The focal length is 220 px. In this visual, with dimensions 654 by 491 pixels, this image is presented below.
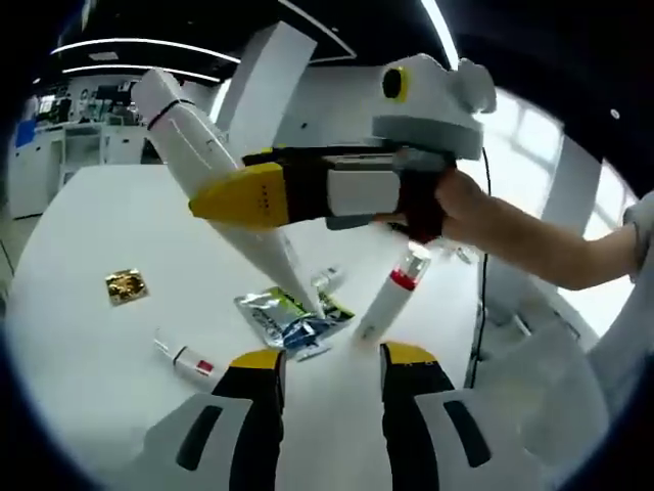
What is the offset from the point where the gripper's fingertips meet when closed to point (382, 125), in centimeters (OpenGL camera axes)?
(3.9, 13.6, -1.1)

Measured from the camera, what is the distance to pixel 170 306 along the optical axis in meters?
0.218

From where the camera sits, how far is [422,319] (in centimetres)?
42.1

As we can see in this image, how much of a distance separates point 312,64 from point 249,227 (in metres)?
4.252

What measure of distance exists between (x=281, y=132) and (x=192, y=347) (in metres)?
3.776

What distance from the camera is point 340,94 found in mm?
2653

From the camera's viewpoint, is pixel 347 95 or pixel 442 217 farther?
pixel 347 95

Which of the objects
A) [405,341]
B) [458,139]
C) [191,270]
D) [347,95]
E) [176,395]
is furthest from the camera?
[347,95]

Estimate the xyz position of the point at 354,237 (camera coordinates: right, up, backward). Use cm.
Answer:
(7.5, 2.5, -72.1)

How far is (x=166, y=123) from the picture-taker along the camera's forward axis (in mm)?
71

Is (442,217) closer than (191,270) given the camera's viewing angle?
Yes

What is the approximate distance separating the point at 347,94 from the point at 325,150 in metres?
3.263

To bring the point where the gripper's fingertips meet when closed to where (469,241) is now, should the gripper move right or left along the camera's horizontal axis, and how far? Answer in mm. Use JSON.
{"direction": "right", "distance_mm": 113}

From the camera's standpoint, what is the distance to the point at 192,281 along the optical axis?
10.88 inches

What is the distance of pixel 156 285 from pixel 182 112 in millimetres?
268

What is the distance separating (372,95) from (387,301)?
3.055 meters

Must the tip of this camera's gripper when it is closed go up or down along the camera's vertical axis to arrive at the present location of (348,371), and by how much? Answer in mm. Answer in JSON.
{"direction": "down", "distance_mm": 114}

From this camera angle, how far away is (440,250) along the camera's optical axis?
1.112 metres

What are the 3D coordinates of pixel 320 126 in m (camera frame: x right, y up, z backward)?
(-0.166, 1.778, -2.895)

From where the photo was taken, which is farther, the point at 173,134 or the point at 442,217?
the point at 442,217

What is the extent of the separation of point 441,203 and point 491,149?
8.461ft

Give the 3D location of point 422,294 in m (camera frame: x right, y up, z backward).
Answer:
(0.243, -0.130, -0.531)

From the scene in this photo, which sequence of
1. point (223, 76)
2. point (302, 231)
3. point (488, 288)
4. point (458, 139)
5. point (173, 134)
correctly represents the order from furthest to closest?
point (223, 76)
point (488, 288)
point (302, 231)
point (458, 139)
point (173, 134)

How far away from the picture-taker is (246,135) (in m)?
2.407

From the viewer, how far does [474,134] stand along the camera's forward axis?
0.338 ft

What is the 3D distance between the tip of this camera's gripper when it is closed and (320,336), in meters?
0.184

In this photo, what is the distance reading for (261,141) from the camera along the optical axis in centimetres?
261.8
